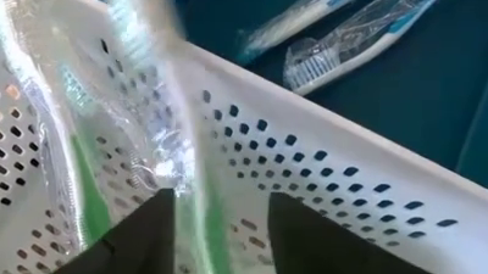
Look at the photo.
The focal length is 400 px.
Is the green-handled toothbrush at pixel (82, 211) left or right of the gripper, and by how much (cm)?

Left by 4.3 cm

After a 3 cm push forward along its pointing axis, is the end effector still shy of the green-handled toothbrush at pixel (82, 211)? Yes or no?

No

